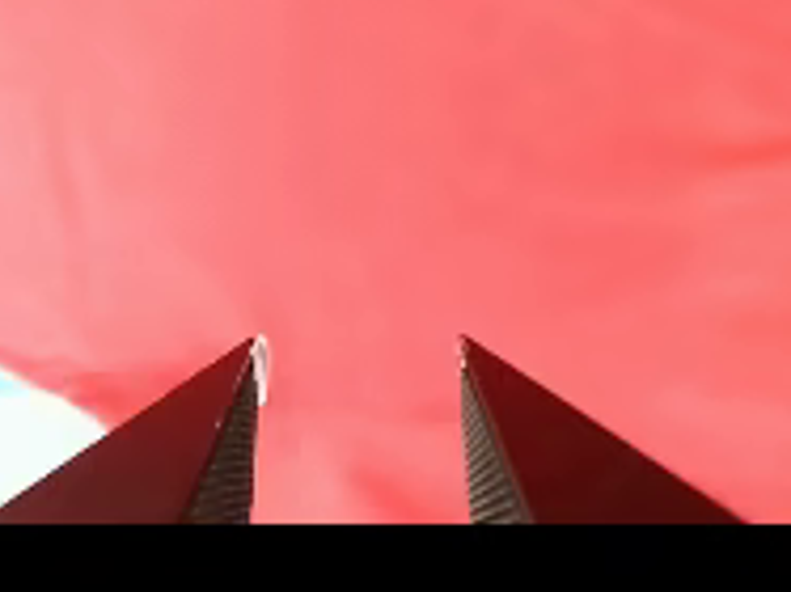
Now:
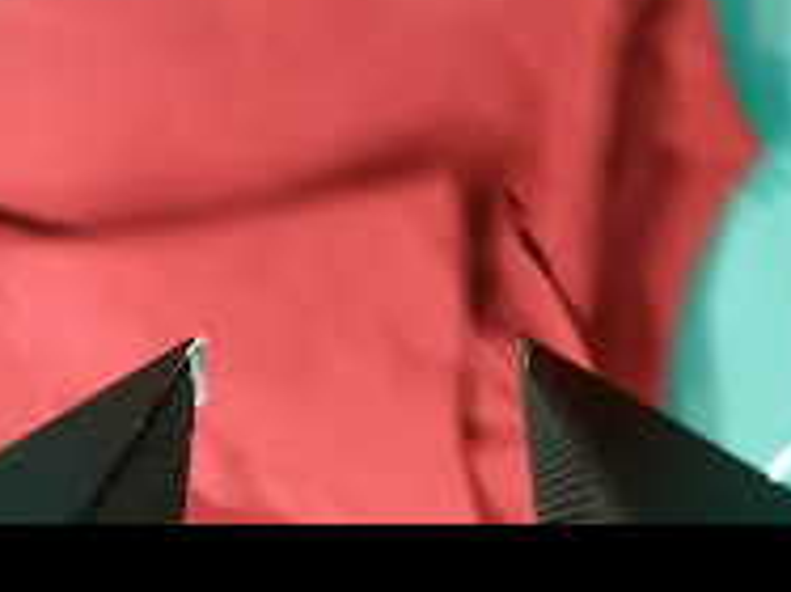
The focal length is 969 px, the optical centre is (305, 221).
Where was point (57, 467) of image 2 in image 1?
on the gripper
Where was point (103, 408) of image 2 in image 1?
on the gripper
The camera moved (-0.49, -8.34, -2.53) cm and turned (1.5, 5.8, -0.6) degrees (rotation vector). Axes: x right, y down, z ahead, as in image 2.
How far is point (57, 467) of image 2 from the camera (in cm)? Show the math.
Match in image 1: it moves with the camera, so can't triangulate
Estimated depth ~ 11.4 cm
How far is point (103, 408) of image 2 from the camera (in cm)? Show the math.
Match in image 1: it moves with the camera, so can't triangulate
Estimated depth ~ 13.3 cm
